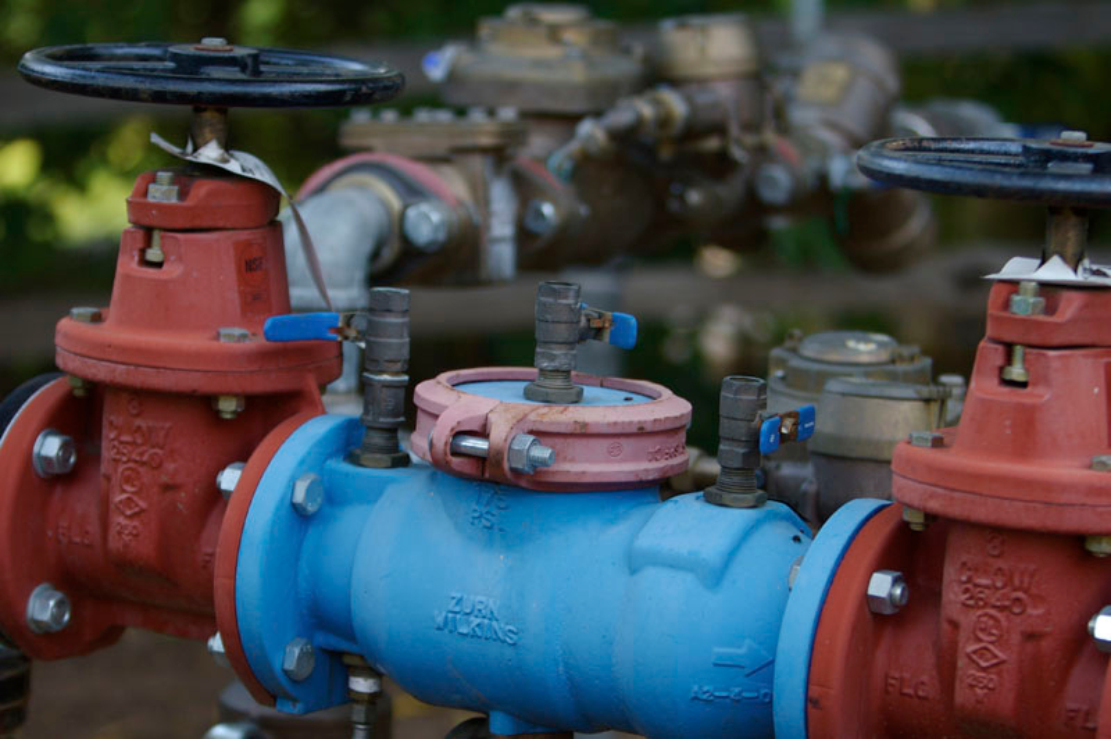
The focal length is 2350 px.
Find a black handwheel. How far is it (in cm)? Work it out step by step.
Location: (211, 75)
Opposite edges: (20, 67), (403, 84)
Size in the image = √((403 − 20)² + (84 − 67)²) = 383 px
Actual size ≈ 25.3 cm
Distance from the camera = focal length × actual size ÷ size in the image = 2350 × 25.3 ÷ 383 = 155.2 cm
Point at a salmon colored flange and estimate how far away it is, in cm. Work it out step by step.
Location: (232, 552)
Opposite edges: (252, 696), (277, 427)
Size in the image = √((277 − 252)² + (696 − 427)²) = 270 px
Actual size ≈ 17.6 cm
Distance from the camera = focal length × actual size ÷ size in the image = 2350 × 17.6 ÷ 270 = 153.2 cm
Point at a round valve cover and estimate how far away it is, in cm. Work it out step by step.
Location: (575, 434)
Opposite edges: (417, 417), (683, 442)
Size in the image = √((683 − 417)² + (442 − 417)²) = 267 px
Actual size ≈ 16.2 cm
Distance from the camera = focal length × actual size ÷ size in the image = 2350 × 16.2 ÷ 267 = 142.6 cm
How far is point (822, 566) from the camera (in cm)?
135.9
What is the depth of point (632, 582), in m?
1.417
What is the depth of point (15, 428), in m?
1.632
